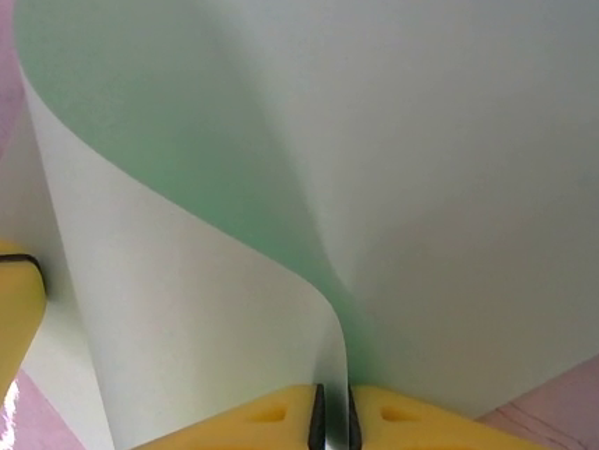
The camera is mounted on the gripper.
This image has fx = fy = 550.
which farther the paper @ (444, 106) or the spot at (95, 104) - the spot at (95, 104)
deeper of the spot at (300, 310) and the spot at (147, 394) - the spot at (147, 394)
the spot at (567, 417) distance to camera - 0.075 m
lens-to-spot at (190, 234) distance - 0.099 m
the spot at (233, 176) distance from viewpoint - 0.090 m
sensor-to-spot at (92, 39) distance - 0.097 m
